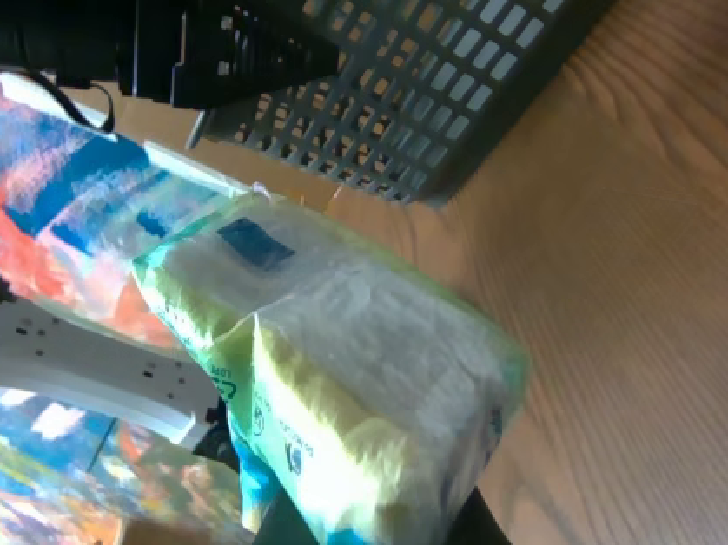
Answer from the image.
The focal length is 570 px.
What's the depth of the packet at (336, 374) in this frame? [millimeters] Somewhere near 74 mm.
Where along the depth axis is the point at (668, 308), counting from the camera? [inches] Approximately 13.3 in.
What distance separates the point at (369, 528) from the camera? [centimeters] The point at (369, 528) sits about 6.1 cm away.
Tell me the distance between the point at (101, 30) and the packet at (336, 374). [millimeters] About 273 mm, straight-line.
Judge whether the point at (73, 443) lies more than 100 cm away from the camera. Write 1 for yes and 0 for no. 1
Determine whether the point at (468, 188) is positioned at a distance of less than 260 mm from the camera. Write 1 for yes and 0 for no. 0
